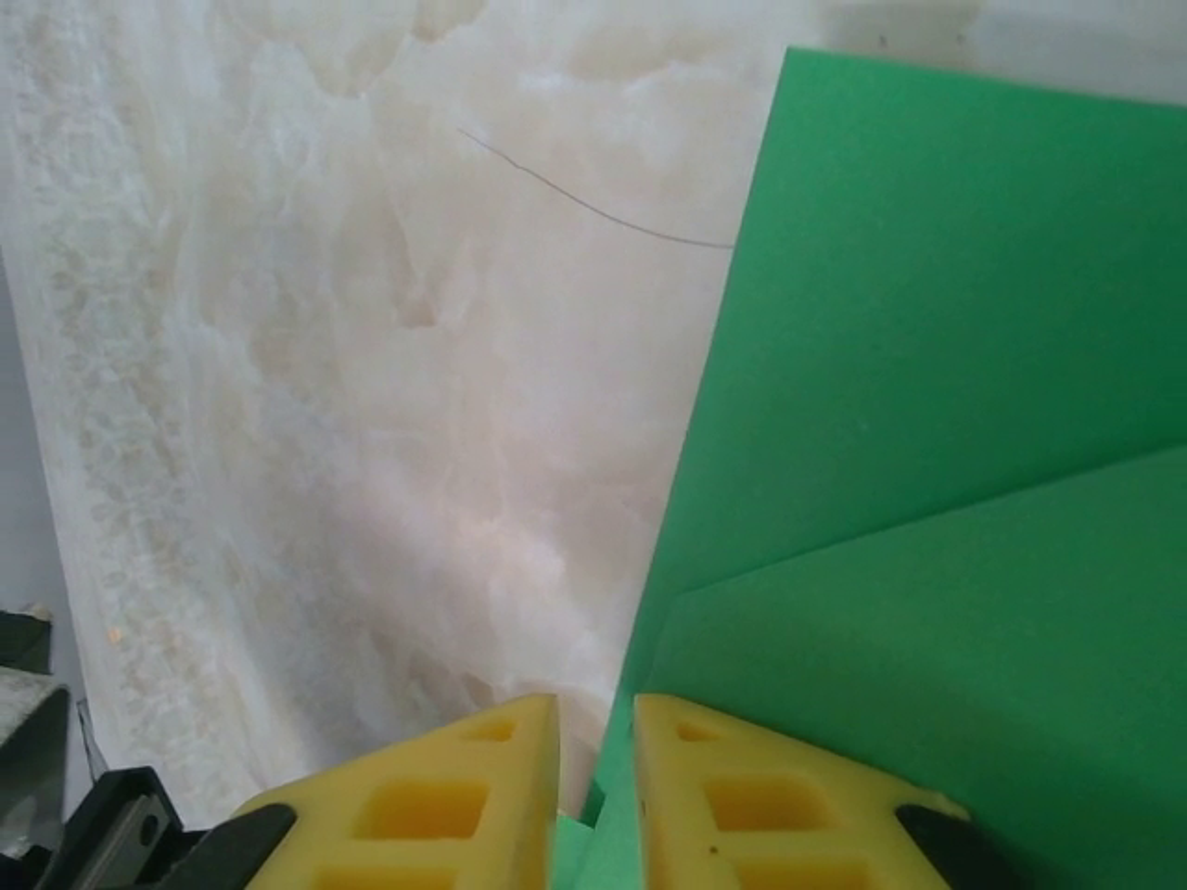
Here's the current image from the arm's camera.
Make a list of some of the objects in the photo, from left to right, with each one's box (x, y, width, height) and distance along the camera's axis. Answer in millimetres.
green paper sheet: [586, 52, 601, 766]; 60 mm
green paper sheet: [645, 449, 542, 441]; 60 mm

